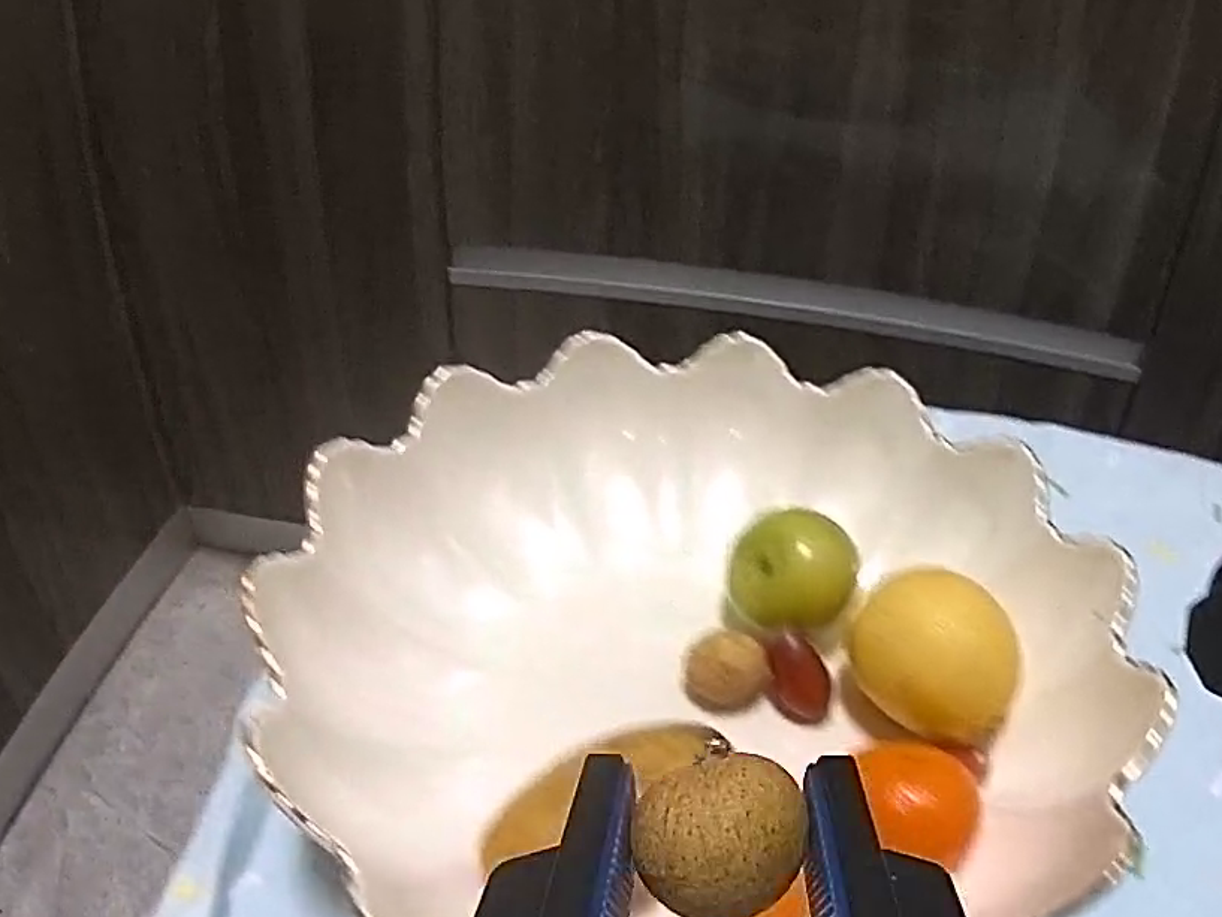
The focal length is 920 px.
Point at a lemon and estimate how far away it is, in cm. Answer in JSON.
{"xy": [935, 638], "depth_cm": 28.6}
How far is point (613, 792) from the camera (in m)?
0.110
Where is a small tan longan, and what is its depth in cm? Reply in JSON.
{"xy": [718, 836], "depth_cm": 10.6}
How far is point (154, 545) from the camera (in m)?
0.922
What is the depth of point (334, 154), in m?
0.667
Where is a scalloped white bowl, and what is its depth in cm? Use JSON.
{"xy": [461, 582], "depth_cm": 32.9}
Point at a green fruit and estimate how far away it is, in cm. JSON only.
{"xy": [793, 563], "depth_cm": 31.3}
